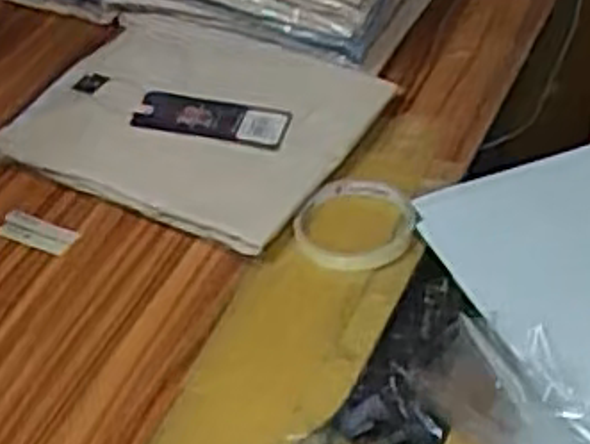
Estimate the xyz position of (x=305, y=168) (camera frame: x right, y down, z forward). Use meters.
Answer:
(0.007, -0.038, 0.747)

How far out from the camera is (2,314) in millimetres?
688

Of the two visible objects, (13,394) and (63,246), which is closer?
(13,394)

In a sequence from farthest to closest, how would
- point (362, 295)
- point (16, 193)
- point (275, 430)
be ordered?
point (16, 193)
point (362, 295)
point (275, 430)

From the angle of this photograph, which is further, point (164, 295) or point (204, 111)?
point (204, 111)

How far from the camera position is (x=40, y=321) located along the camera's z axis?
2.247 ft

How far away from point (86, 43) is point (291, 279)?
398 mm

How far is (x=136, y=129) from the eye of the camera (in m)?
0.79

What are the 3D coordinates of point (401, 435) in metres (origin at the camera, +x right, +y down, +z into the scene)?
(0.079, 0.161, 0.775)

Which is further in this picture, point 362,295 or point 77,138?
point 77,138

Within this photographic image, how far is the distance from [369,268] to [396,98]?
19.5 cm

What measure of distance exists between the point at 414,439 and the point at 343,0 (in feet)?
1.12

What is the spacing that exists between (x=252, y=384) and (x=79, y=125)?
0.28 meters

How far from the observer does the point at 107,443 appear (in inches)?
23.59

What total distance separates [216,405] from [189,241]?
14.6 centimetres

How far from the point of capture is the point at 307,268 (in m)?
0.71

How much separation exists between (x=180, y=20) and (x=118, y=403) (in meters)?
0.41

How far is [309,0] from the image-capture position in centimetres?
83.6

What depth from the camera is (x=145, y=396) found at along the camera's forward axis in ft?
2.07

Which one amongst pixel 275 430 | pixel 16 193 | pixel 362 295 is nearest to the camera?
pixel 275 430

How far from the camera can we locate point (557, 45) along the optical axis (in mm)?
1230

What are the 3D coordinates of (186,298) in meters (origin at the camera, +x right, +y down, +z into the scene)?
(-0.074, 0.053, 0.695)

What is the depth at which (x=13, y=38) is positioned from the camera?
1017 millimetres
